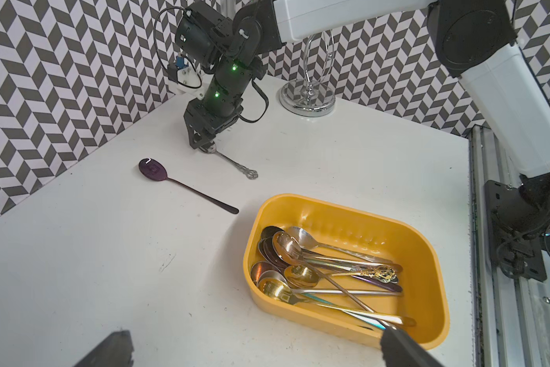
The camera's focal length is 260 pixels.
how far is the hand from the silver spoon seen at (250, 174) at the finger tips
42.2 cm.
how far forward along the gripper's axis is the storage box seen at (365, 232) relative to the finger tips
26.9 cm.
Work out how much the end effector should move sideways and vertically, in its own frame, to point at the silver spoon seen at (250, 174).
2.6 cm to the right / 12.8 cm down.
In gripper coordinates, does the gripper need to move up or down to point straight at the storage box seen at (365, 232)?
Down.
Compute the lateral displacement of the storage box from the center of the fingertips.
19.7 cm to the right.
